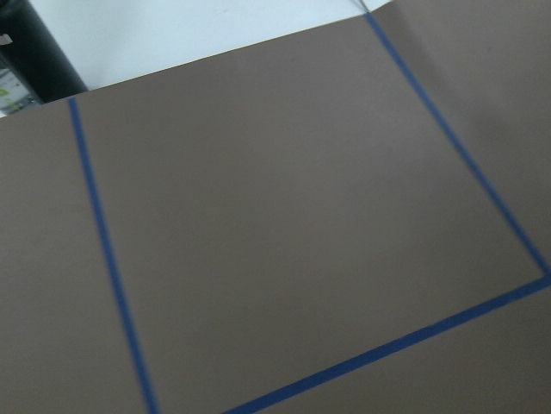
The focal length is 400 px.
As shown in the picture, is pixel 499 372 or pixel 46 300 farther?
pixel 46 300

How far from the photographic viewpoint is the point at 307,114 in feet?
1.560

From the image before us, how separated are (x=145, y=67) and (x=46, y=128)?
0.730 ft

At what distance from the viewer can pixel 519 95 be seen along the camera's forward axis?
0.482 m

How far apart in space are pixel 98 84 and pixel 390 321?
0.547 m

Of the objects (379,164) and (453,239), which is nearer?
(453,239)

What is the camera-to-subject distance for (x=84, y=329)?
0.380m

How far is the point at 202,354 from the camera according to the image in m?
0.370

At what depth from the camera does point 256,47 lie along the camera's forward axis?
518mm

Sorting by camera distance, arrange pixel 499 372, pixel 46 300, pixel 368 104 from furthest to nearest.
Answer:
pixel 368 104 > pixel 46 300 > pixel 499 372

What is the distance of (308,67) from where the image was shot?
504mm

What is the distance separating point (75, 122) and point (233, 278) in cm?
27.2

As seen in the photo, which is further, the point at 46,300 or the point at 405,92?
the point at 405,92

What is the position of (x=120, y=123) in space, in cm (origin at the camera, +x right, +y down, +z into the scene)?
(-18.4, -10.1, 47.3)

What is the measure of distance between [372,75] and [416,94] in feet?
0.191

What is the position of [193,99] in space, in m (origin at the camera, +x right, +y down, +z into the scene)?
(-0.100, -0.133, 0.486)

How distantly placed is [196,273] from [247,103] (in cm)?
21.4

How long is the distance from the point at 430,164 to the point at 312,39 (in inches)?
8.86

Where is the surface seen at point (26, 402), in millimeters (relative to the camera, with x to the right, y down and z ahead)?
(-224, 173, 357)

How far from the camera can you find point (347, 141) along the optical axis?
459 millimetres

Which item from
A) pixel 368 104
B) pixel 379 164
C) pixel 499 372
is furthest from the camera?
pixel 368 104

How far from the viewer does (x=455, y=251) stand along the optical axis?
1.327 feet

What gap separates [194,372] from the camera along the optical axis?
1.196 ft
